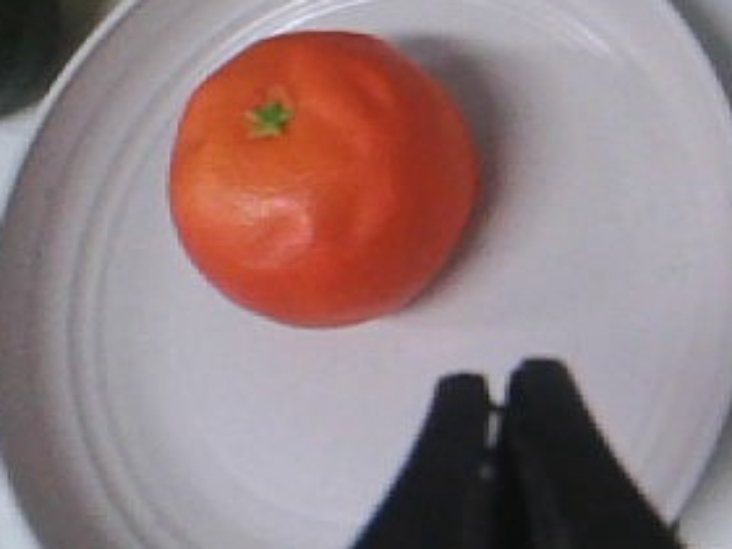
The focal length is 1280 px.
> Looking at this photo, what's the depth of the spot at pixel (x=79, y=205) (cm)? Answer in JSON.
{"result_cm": 35.4}
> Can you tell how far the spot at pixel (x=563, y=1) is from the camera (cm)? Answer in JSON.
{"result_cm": 32.5}
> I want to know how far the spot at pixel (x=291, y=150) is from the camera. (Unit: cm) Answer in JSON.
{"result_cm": 27.7}
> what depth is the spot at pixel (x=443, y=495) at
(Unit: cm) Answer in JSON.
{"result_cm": 9.2}
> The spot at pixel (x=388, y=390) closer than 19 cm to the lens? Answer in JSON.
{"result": false}
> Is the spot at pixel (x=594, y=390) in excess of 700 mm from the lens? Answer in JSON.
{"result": false}
